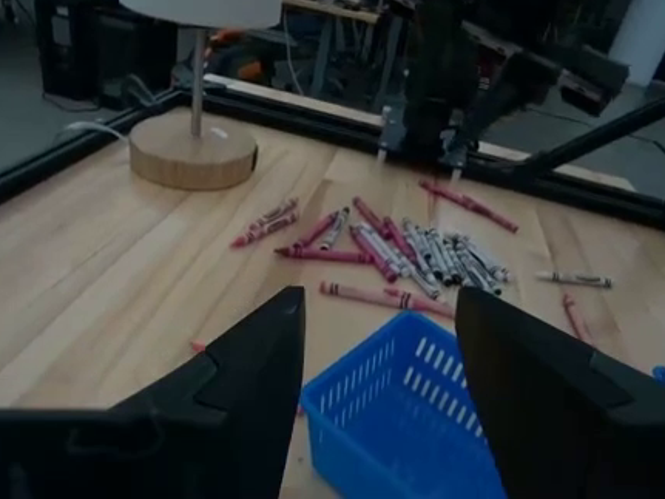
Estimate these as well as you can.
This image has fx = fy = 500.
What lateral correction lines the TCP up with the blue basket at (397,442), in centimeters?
The left/right displacement of the blue basket at (397,442) relative to the tool tip is 2.2 centimetres right.
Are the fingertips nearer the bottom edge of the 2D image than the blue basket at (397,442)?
No.
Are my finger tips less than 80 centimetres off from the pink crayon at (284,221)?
Yes
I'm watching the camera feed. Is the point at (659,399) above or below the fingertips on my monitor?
The point at (659,399) appears below the fingertips in the 2D image.
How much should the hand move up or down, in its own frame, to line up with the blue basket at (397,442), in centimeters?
On the wrist cam picture, the blue basket at (397,442) is away from where the fingers aim, vertically, by 17.6 centimetres down.
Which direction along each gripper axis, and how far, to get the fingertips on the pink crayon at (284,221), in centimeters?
In the end effector's own frame, reaching the pink crayon at (284,221) takes a move of 7.1 centimetres left, 11.3 centimetres down and 37.8 centimetres forward.
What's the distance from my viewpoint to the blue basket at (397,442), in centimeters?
The z-distance from the camera to the blue basket at (397,442) is 30.8 centimetres.
